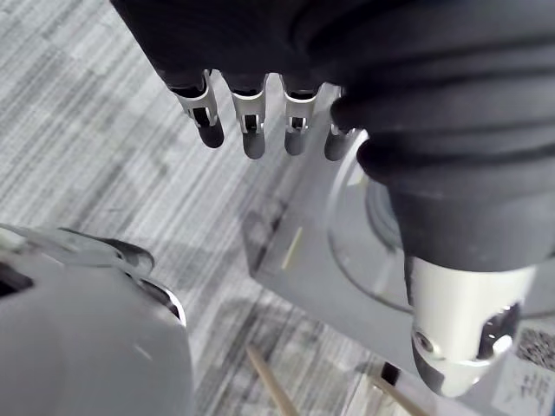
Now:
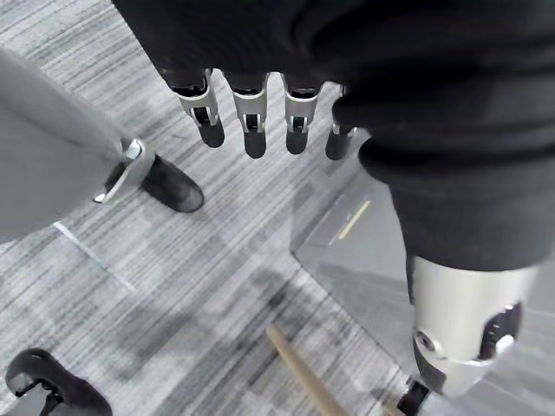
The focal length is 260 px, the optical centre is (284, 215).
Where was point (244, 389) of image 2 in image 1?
[240, 404]
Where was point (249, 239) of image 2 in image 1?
[209, 279]
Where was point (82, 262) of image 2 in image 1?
hidden
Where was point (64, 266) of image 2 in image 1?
hidden
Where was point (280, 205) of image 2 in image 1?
[230, 239]
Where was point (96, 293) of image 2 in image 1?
hidden
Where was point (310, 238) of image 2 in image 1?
[265, 261]
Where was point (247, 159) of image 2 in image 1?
[186, 207]
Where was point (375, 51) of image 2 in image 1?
on the gripper
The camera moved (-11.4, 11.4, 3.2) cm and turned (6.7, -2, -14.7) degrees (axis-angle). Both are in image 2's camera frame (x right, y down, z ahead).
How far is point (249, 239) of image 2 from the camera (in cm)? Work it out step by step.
In image 1: (209, 279)
Lens distortion: small
With the camera's turn undone = (209, 279) rotated by (-6.7, 2, 14.7) degrees = (198, 290)
Disparity in x = 198 - 249 = -51 px
Pixels from centre = 198 - 284 = -86 px
Depth = (focal length * move right - pixels from centre * move ahead) / disparity = (260 * (-11.4) - (-86) * 3.2) / (-51) = (-2964 - (-275.2)) / (-51) = -2688.8 / (-51) = 52.7 cm
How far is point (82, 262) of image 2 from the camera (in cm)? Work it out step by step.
In image 1: hidden, so can't triangulate
Depth by eye ~ 45.3 cm
